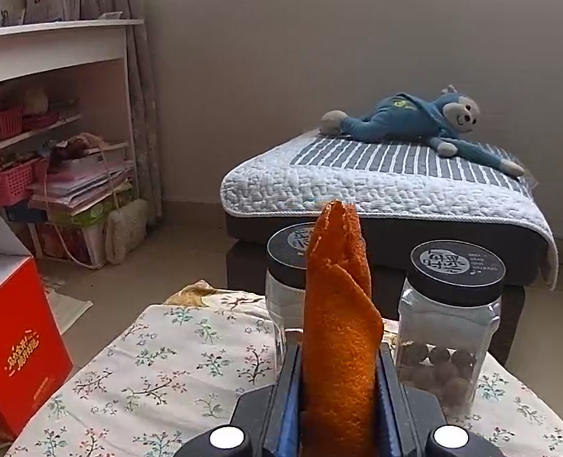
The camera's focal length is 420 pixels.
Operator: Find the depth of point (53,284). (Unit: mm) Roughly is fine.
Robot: 1166 mm.
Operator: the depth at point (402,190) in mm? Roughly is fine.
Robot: 645 mm.
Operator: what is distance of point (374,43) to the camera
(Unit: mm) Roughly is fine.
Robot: 1086 mm.
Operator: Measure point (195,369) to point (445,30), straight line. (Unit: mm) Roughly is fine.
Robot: 1054 mm.
